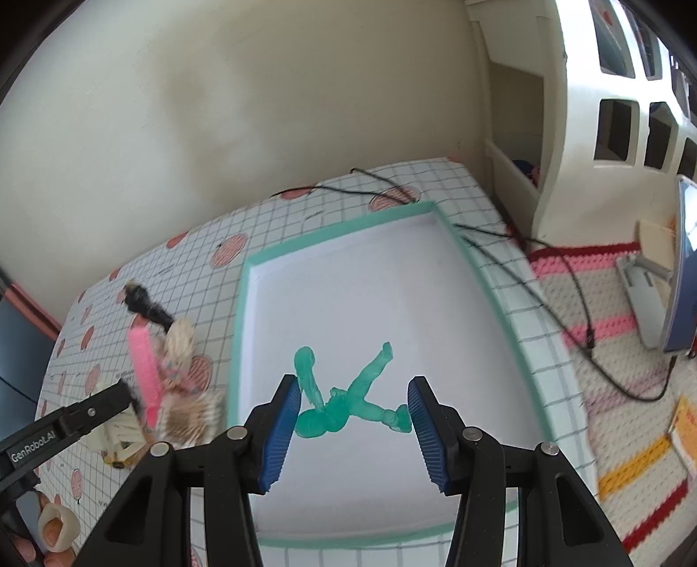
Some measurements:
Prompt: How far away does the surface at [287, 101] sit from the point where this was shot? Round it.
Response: about 15 inches

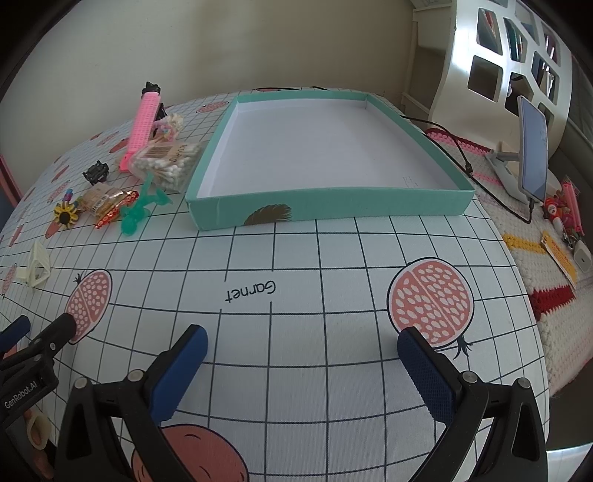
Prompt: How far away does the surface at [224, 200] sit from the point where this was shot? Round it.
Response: about 5 inches

